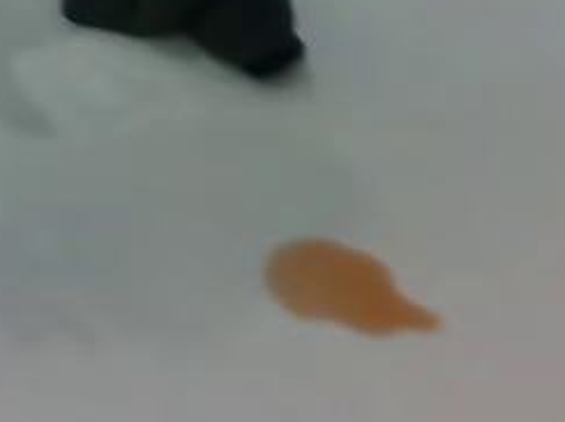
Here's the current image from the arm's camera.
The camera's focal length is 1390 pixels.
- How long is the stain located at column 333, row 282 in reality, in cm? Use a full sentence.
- Based on the photo, the length of the stain located at column 333, row 282 is estimated at 4.6 cm.
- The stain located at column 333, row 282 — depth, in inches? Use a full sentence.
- The camera sees the stain located at column 333, row 282 at a depth of 16.7 in.
